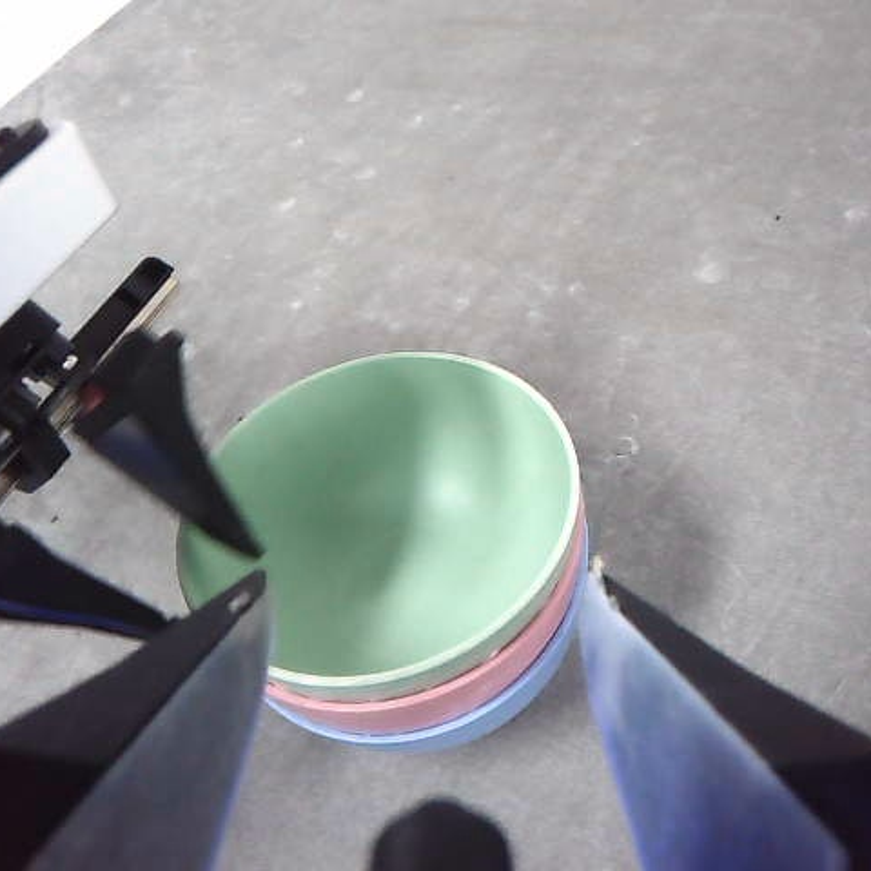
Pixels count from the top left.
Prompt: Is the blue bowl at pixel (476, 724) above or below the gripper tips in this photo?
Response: In the photo, the blue bowl at pixel (476, 724) is below the gripper tips.

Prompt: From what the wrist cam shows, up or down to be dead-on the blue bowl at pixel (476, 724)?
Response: In my own camera frame, to point at the blue bowl at pixel (476, 724) I have to go down.

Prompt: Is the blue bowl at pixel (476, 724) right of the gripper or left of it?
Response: With the gripper as reference, the blue bowl at pixel (476, 724) sits to the right.

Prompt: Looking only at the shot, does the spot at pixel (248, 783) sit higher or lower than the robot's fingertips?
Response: In the shot, the spot at pixel (248, 783) appears lower than the robot's fingertips.

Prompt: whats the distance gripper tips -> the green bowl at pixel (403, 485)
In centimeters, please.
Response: Right now, the green bowl at pixel (403, 485) is 21.6 cm from the gripper tips.

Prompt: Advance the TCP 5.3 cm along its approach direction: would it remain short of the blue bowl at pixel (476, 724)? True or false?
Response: True.

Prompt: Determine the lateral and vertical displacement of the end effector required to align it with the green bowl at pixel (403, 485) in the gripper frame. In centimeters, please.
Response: In the gripper's frame, pointing the fingers straight at the green bowl at pixel (403, 485) calls for a shift of 1.0 cm left and 7.5 cm down.

